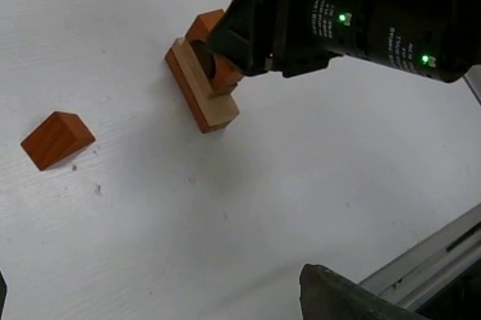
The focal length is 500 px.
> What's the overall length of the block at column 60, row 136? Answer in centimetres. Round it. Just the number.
5
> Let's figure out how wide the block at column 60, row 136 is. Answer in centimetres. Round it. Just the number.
3
